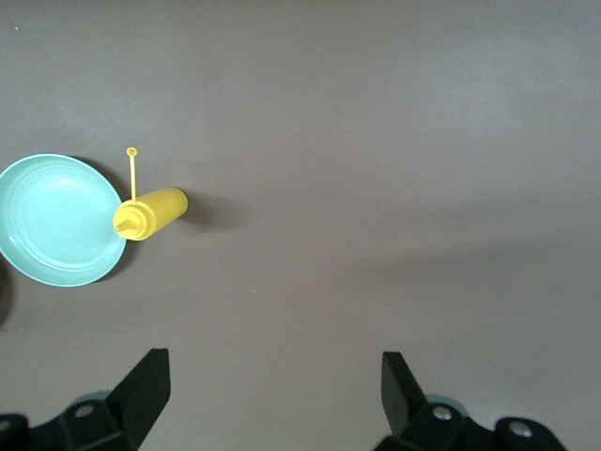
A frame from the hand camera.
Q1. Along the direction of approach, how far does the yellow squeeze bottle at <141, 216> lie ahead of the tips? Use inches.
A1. Approximately 9.8 in

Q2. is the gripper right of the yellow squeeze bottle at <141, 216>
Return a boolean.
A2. True

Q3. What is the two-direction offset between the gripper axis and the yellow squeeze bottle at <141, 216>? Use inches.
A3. 6.6 in to the left, 1.7 in up

